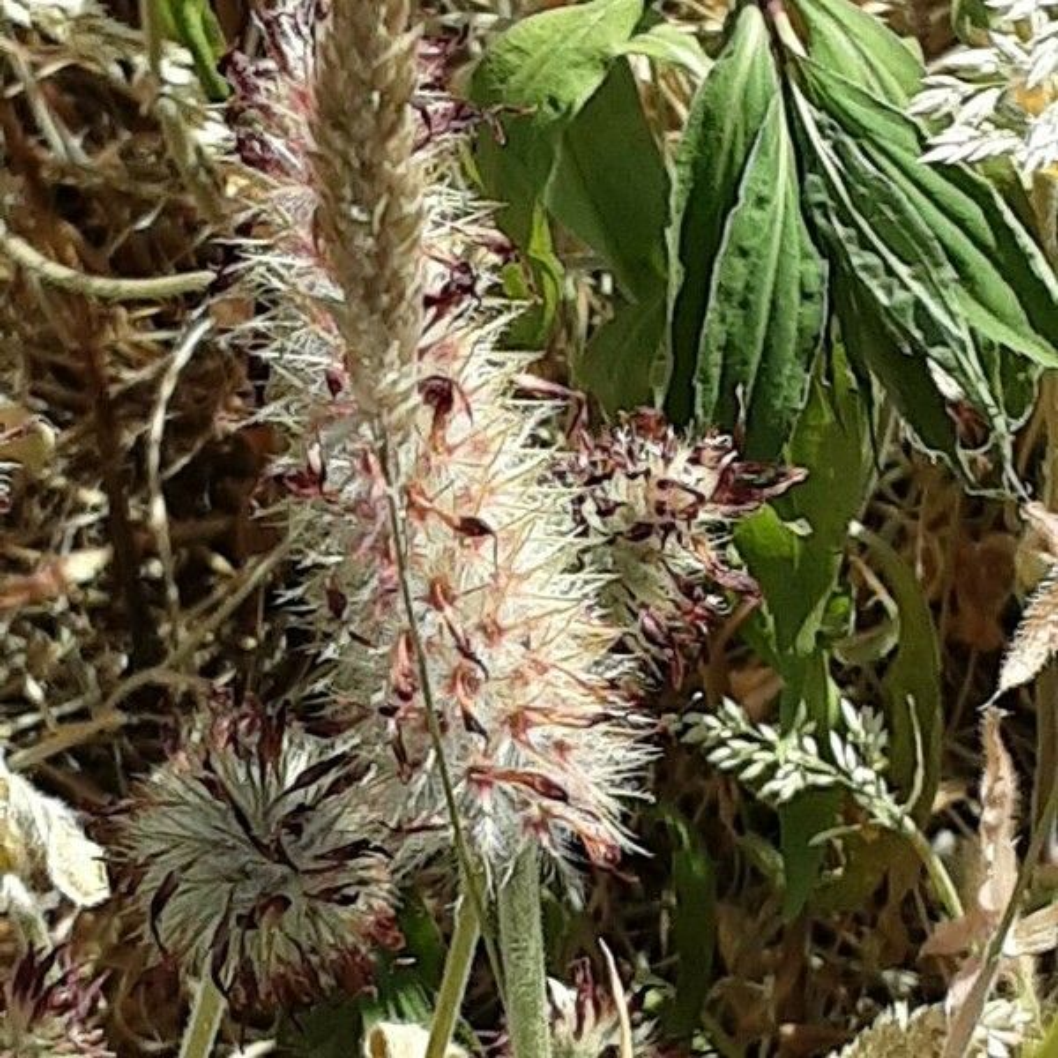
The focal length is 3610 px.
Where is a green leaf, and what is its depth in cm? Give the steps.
Location: (926, 265)
Edge pixels: (806, 60), (1011, 473)
Size in pixels = sqrt((1011 - 806)^2 + (473 - 60)^2) = 461 px
Real size: about 3.8 cm
Depth = focal length * real size / size in pixels = 3610 * 3.8 / 461 = 29.8 cm
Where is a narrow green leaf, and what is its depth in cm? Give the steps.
Location: (762, 304)
Edge pixels: (752, 455), (776, 96)
Size in pixels = sqrt((776 - 752)^2 + (455 - 96)^2) = 360 px
Real size: about 2.9 cm
Depth = focal length * real size / size in pixels = 3610 * 2.9 / 360 = 29.1 cm
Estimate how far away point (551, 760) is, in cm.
25.5
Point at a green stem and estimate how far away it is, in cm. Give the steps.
Location: (434, 709)
Edge pixels: (381, 429), (498, 984)
Size in pixels = sqrt((498 - 381)^2 + (984 - 429)^2) = 567 px
Real size: about 3.9 cm
Depth = focal length * real size / size in pixels = 3610 * 3.9 / 567 = 24.8 cm
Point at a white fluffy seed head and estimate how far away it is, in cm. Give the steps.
Location: (452, 536)
Edge pixels: (283, 64), (558, 861)
Size in pixels = sqrt((558 - 283)^2 + (861 - 64)^2) = 843 px
Real size: about 5.9 cm
Depth = focal length * real size / size in pixels = 3610 * 5.9 / 843 = 25.3 cm
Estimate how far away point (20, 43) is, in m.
0.414
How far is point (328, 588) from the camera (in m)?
0.254
